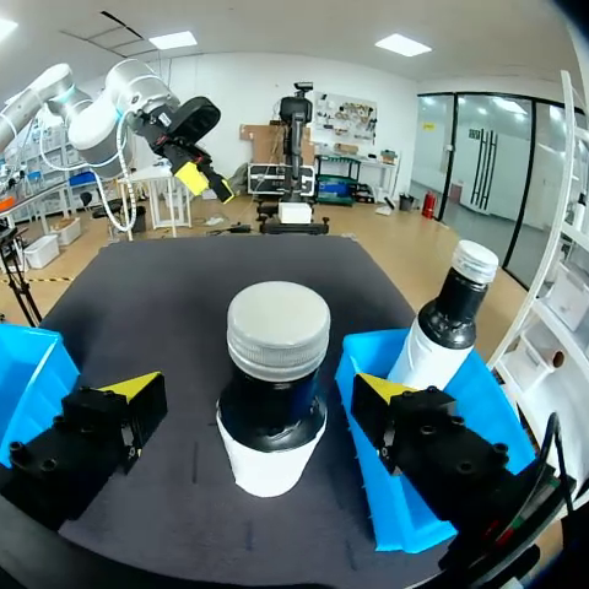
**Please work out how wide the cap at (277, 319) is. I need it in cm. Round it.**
Approximately 4 cm.

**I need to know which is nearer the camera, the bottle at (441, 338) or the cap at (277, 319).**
The cap is the nearer one.

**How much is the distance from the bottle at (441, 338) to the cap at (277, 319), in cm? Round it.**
~16 cm

